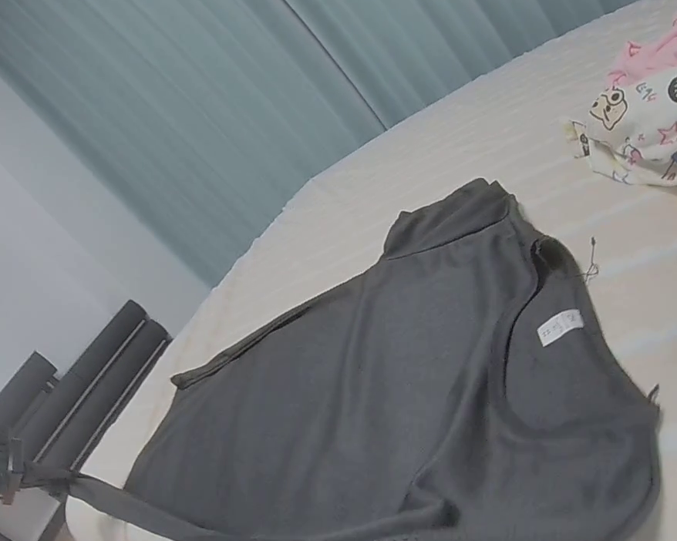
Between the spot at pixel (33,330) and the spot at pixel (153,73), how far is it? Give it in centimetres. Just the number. 155.9
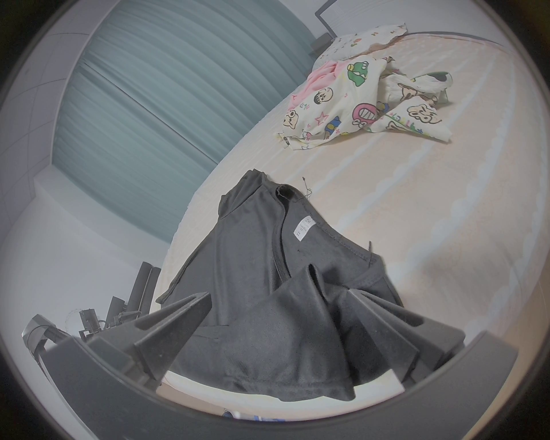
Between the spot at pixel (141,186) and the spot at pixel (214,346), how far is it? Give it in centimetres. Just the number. 218.0
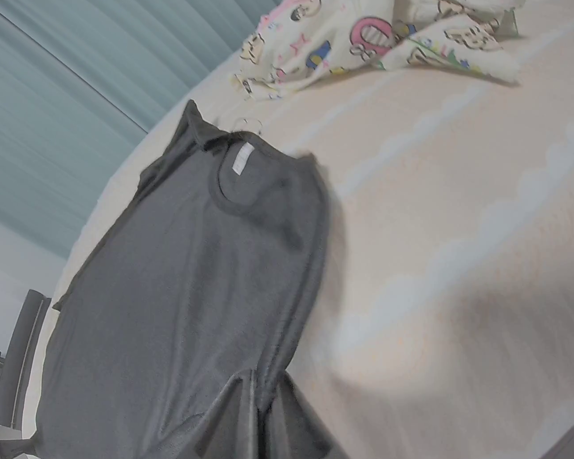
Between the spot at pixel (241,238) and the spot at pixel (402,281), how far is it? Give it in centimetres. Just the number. 10.2
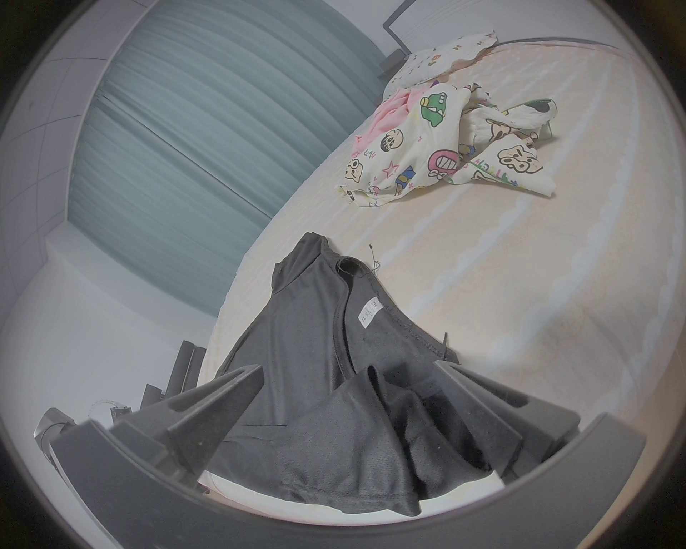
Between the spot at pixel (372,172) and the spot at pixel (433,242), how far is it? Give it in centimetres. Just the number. 15.0
